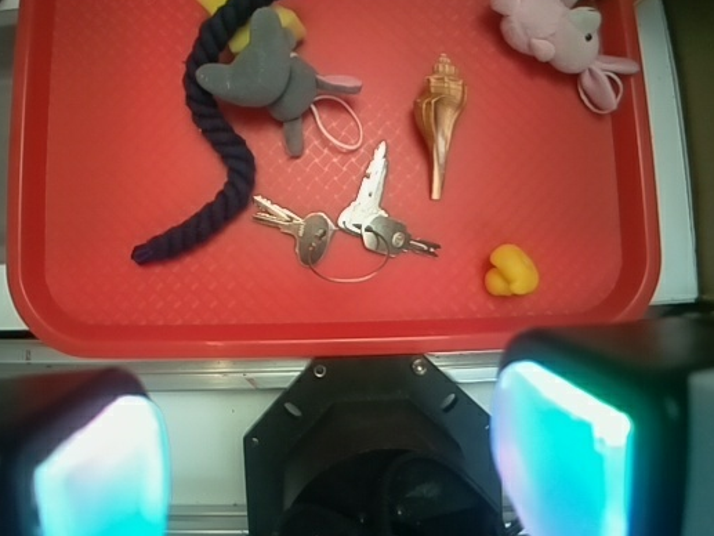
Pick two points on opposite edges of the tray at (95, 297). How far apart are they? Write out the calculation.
Physical size ≈ 40.4 cm
Edge pixels: (13, 127), (647, 127)
Size in pixels = 647 - 13 = 634 px
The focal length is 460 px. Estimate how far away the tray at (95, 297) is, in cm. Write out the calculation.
Distance from the camera = focal length × physical size / size in pixels = 460 × 40.4 / 634 = 29.3 cm
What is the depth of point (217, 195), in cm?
28.2
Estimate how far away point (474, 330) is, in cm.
28.0
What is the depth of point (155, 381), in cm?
28.0
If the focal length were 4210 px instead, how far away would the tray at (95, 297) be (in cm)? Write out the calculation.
Distance from the camera = focal length × physical size / size in pixels = 4210 × 40.4 / 634 = 268.3 cm
